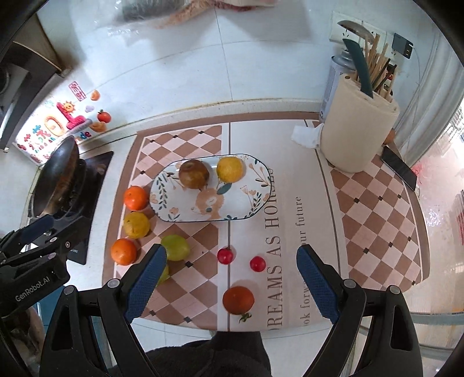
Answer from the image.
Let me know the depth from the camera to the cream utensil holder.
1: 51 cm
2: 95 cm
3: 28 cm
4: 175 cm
3
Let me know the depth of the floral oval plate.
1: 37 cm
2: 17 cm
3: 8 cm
1
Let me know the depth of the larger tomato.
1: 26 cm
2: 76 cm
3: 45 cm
1
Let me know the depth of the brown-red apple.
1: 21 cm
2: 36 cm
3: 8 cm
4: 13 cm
2
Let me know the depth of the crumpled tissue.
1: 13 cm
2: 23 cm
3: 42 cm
3
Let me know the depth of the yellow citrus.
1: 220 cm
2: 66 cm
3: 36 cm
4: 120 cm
3
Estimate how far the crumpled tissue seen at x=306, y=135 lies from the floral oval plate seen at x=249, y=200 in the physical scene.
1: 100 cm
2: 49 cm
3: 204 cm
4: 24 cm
4
